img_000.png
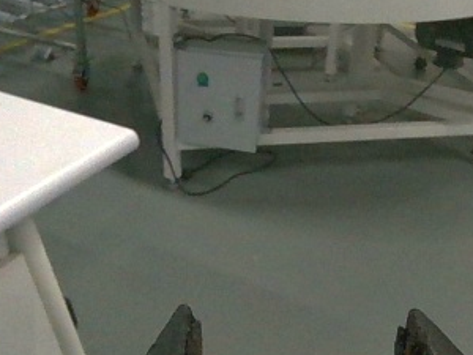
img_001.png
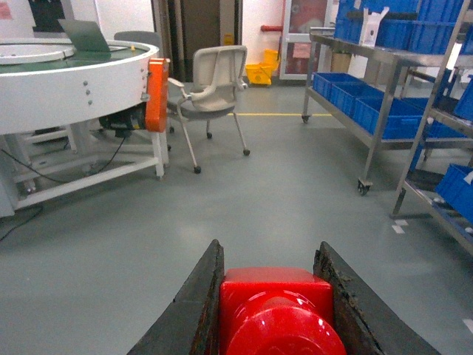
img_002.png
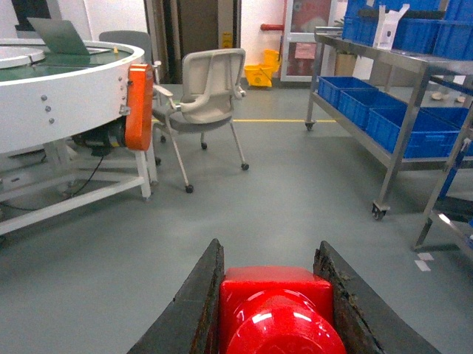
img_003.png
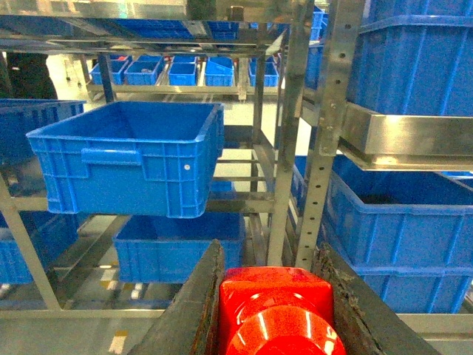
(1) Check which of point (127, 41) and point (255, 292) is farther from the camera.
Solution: Point (127, 41)
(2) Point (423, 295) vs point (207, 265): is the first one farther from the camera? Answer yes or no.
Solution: Yes
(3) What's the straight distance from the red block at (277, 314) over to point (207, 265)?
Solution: Around 2.2 centimetres
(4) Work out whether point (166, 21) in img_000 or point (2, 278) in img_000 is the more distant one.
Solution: Point (166, 21) in img_000
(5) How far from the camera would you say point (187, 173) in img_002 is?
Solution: Around 221.4 centimetres
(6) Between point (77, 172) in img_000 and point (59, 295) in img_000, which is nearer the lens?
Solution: Point (77, 172) in img_000
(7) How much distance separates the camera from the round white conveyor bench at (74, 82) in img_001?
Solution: Around 135.0 centimetres
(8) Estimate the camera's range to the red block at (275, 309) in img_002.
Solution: Around 6.9 centimetres
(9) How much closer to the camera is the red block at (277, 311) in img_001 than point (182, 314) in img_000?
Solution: 2.1 centimetres
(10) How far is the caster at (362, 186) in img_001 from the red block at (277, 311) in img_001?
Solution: Around 209.0 centimetres
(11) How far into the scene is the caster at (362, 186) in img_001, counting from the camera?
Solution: Around 199.2 centimetres
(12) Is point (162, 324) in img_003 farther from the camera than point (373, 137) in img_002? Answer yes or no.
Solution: No
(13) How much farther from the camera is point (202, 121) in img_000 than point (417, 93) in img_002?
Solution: 57.0 centimetres
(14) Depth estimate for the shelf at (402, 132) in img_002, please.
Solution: Around 149.7 centimetres
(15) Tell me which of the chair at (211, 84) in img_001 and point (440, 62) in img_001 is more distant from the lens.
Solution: The chair at (211, 84) in img_001
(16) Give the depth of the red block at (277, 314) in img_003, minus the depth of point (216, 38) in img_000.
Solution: -184.4 centimetres
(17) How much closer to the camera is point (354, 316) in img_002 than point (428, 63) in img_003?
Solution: 41.1 centimetres
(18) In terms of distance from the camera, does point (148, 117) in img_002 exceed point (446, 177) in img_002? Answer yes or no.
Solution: Yes
